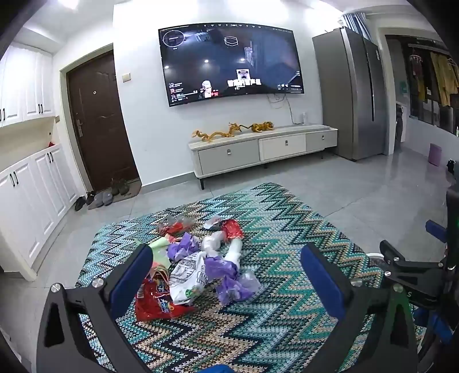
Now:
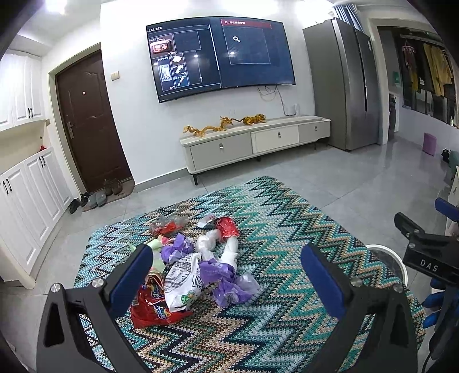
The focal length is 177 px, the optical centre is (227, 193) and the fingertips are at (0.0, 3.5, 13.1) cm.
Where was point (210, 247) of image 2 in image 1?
[215, 247]
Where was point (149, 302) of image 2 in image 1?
[154, 295]
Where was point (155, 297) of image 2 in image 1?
[160, 291]
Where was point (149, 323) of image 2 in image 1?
[152, 316]
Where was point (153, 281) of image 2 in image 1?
[159, 276]
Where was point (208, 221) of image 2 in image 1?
[214, 223]
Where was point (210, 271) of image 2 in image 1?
[215, 267]
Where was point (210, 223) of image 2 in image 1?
[215, 225]
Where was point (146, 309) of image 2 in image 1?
[150, 302]
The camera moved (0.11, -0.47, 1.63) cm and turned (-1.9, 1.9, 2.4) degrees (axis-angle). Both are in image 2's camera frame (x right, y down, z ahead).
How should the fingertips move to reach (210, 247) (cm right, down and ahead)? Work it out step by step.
Match in image 1: (215, 247)
Lens distortion: small
Corrected for the turn = (215, 247) rotated by (1.9, -1.9, -2.4) degrees = (211, 241)
Shift in y = 241 - 247 = -6 px, too small to triangulate
Depth by eye: about 29.0 cm
Right of the camera: about -2.8 cm
Down from the camera: about 9.2 cm
From the fingertips = (right, down, depth) - fingertips = (-2.8, 9.2, 29.0) - (0.0, 3.5, 13.1) = (-2.8, 5.7, 15.9) cm
If I closed now, would that point be between the fingertips? no
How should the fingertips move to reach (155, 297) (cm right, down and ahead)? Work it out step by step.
Match in image 1: (160, 291)
Lens distortion: too large to triangulate
Depth by eye: about 19.8 cm
Right of the camera: about -9.9 cm
Down from the camera: about 14.3 cm
From the fingertips = (right, down, depth) - fingertips = (-9.9, 14.3, 19.8) - (0.0, 3.5, 13.1) = (-9.9, 10.8, 6.7) cm
If I closed now, would that point be between the fingertips? no
